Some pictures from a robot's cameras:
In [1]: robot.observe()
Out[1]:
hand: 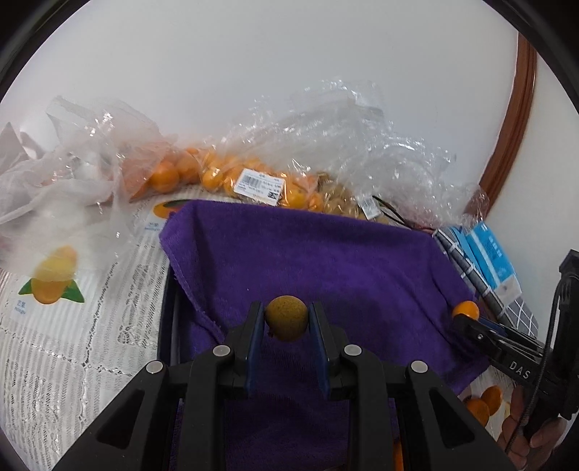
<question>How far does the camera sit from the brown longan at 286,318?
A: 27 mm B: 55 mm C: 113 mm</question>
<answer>C</answer>
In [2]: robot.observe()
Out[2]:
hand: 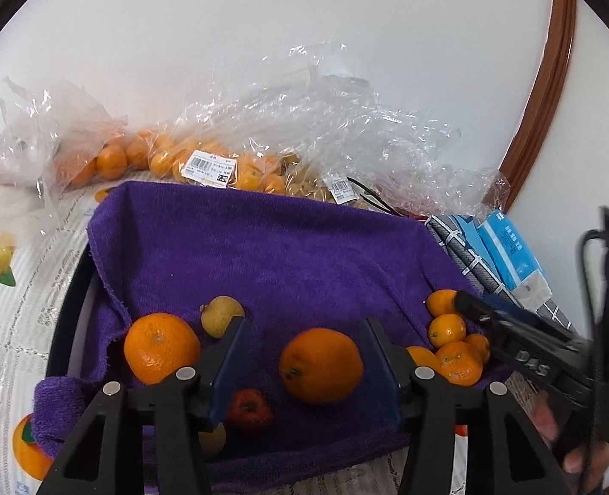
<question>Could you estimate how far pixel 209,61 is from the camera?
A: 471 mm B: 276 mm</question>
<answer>B</answer>
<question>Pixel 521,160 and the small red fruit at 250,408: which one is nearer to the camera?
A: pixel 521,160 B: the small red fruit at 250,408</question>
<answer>B</answer>
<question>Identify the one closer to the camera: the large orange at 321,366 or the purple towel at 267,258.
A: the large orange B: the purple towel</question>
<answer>A</answer>
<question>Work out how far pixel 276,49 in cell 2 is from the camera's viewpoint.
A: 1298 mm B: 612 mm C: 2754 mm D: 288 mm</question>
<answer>D</answer>
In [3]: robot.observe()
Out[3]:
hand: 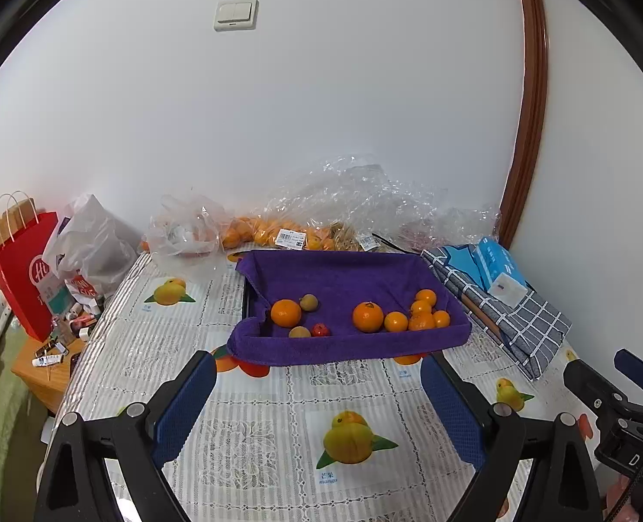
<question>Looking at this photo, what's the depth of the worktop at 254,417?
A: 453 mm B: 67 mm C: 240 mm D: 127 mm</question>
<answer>C</answer>
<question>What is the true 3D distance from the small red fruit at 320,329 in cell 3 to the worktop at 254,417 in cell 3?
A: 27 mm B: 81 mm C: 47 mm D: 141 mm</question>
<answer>D</answer>
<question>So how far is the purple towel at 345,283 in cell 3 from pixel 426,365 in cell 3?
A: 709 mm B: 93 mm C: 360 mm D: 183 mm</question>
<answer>C</answer>
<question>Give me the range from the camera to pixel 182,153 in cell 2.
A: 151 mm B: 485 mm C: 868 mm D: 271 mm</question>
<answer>D</answer>
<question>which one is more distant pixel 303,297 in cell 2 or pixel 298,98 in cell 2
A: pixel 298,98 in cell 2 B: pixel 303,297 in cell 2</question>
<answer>A</answer>
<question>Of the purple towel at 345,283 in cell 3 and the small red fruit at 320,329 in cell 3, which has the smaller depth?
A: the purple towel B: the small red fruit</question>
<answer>B</answer>
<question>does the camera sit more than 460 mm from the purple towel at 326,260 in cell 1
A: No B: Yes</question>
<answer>A</answer>
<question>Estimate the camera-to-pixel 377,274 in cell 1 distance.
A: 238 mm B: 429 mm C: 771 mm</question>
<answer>A</answer>
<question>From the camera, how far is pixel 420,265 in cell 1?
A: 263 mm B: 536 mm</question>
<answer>A</answer>
